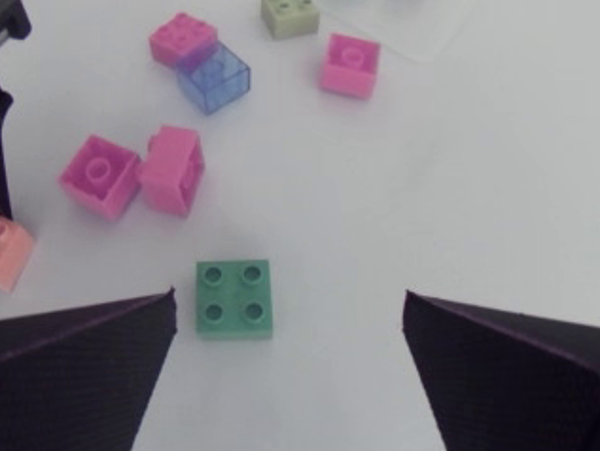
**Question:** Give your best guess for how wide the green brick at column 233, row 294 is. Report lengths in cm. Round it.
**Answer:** 3

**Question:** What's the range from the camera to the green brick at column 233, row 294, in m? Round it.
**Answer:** 0.17

